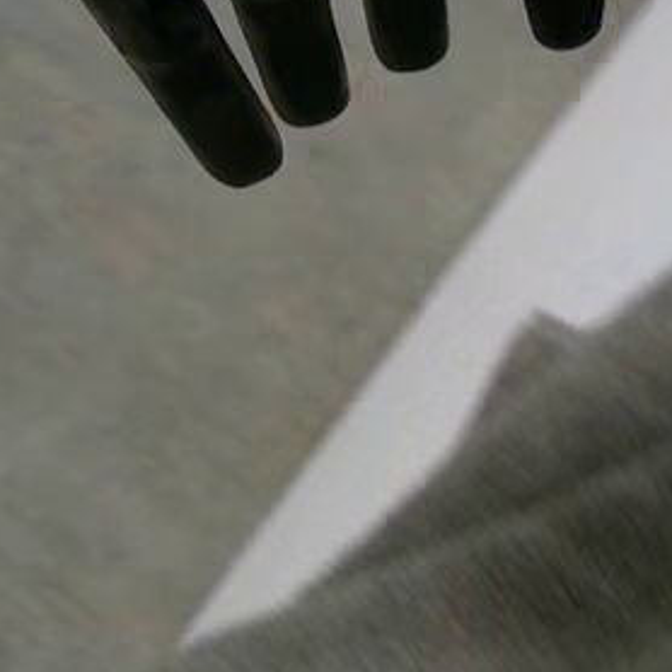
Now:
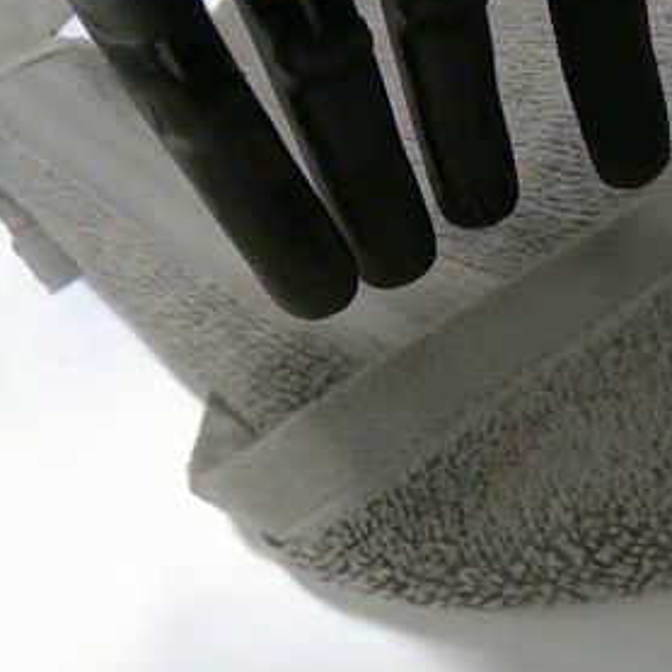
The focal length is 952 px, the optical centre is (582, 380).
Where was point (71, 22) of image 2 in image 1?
[447, 280]
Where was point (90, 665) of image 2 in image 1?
out of view
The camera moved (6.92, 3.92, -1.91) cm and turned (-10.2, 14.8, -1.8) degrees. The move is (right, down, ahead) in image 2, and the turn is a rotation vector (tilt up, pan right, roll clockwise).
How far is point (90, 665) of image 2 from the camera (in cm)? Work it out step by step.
Match in image 1: out of view, so can't triangulate
Estimated depth ≈ 23.2 cm
